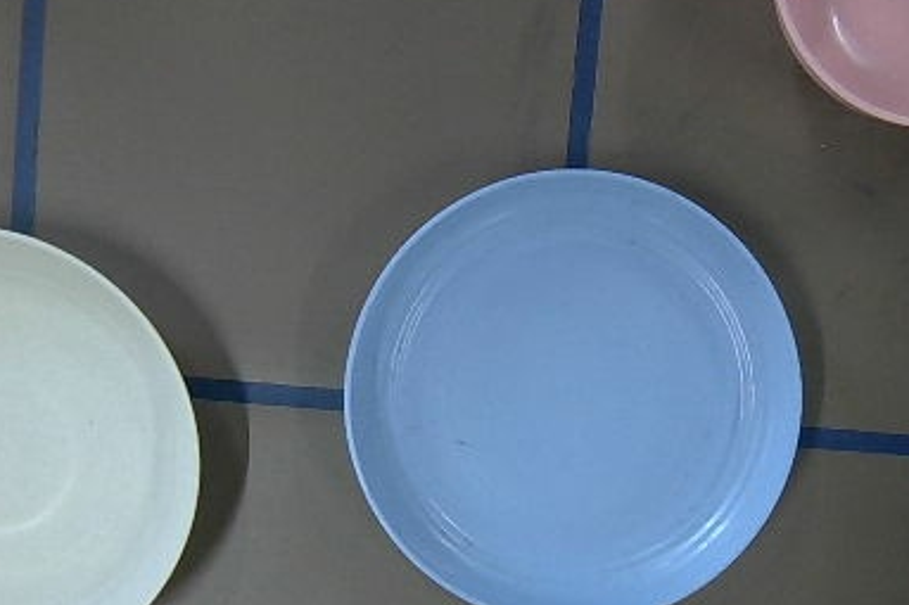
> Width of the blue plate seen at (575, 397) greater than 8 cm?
yep
